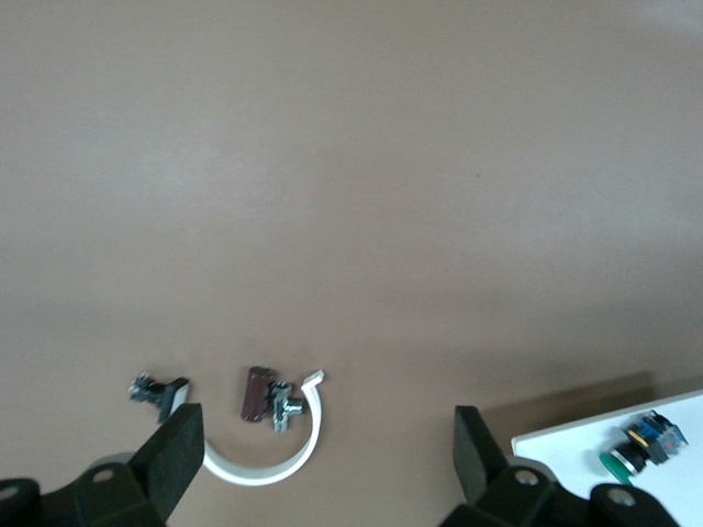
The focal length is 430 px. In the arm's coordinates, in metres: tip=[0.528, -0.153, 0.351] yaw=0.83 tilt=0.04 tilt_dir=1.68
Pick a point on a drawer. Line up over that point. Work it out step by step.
Drawer: at (560, 453)
Spot straight below the gripper: (339, 301)
Offset right in the picture ≈ 0.243 m
Offset up in the picture ≈ -0.168 m
Picture right, in the arm's axes = (cos(yaw), sin(yaw)) = (cos(0.83), sin(0.83)) = (0.675, 0.738)
Picture up, in the arm's axes = (-sin(yaw), cos(yaw)) = (-0.738, 0.675)
Move = offset right × picture right + offset up × picture up = 0.243 × (0.675, 0.738) + (-0.168) × (-0.738, 0.675) = (0.288, 0.066) m
Target = tip + move = (0.528, -0.153) + (0.288, 0.066) = (0.816, -0.087) m
Distance to move = √(0.288² + 0.066²) = 0.295 m
Already lined up (within 0.02 m)? 0.295 ≥ 0.02, so no
